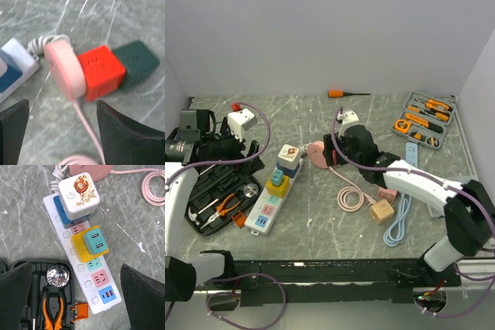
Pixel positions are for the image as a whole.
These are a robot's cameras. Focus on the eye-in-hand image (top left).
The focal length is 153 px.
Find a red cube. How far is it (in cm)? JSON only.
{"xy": [101, 70], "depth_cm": 22.3}
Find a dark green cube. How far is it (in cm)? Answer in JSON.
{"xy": [136, 63], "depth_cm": 22.7}
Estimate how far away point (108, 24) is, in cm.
31.7
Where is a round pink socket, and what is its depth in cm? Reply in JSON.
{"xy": [65, 68], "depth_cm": 21.1}
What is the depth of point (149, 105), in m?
0.276
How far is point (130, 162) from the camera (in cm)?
6.8
